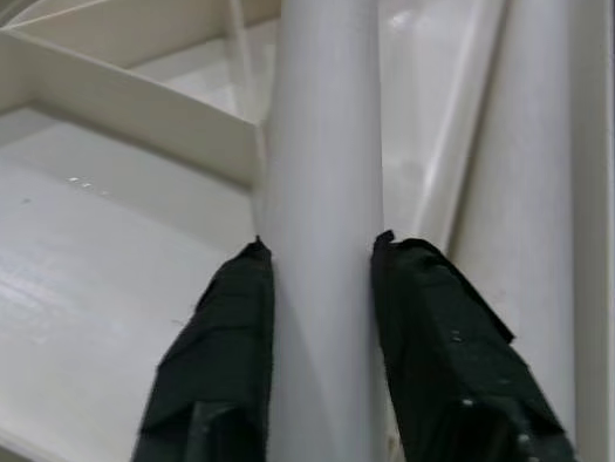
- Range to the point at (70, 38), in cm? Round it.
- About 17 cm
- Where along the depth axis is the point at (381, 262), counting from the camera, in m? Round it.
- About 0.09 m
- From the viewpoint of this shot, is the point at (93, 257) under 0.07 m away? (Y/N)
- N
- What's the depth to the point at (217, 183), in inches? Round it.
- About 7 in
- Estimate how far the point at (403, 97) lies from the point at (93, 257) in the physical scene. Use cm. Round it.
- About 14 cm
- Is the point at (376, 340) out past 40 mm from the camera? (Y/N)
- Y
